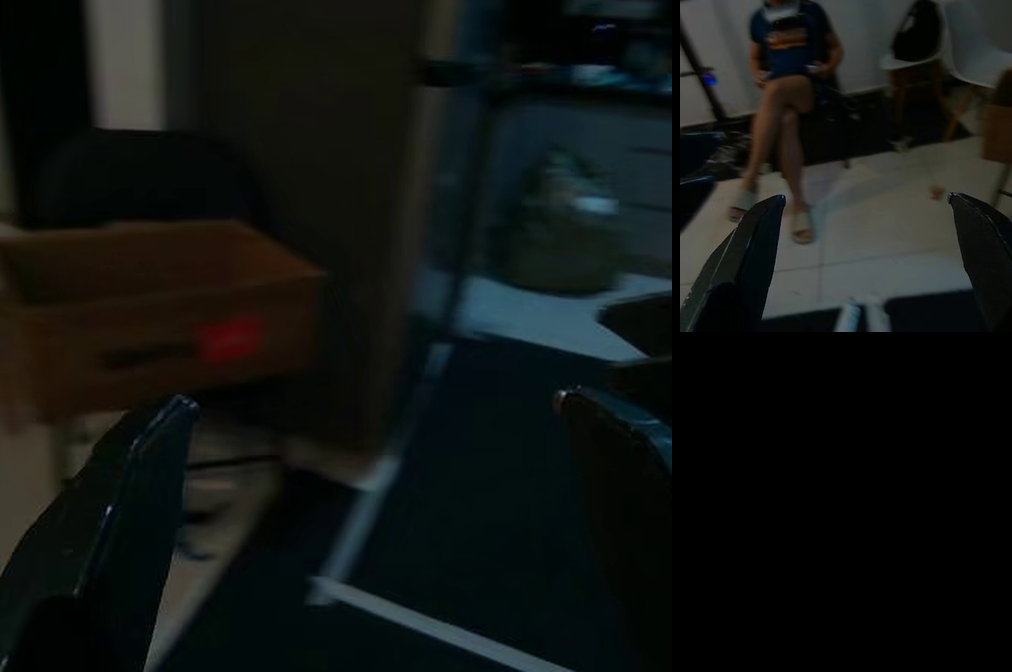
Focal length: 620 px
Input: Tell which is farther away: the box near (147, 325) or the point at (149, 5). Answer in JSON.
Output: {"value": "point at (149, 5)"}
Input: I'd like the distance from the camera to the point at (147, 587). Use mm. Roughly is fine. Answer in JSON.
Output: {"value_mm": 85}
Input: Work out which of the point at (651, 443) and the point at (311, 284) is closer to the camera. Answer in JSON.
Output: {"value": "point at (651, 443)"}
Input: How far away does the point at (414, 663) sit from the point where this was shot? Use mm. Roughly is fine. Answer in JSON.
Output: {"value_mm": 939}
